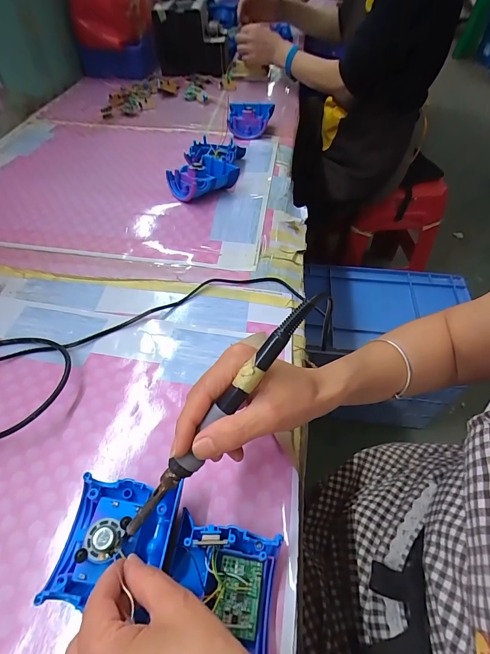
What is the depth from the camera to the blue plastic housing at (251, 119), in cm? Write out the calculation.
Edges: (228, 112), (273, 112)
Physical span parallel to the image plane ≈ 9.4 cm
Span in pixels = 273 - 228 = 45 px
Focal length ≈ 330 px
Depth = focal length · physical span / span in pixels = 330 · 9.4 / 45 = 68.9 cm
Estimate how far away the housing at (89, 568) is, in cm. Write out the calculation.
Edges: (34, 604), (182, 485)
Physical span parallel to the image plane ≈ 14.1 cm
Span in pixels = √((182 - 34)² + (604 - 485)²) = 190 px
Depth = focal length · physical span / span in pixels = 330 · 14.1 / 190 = 24.5 cm
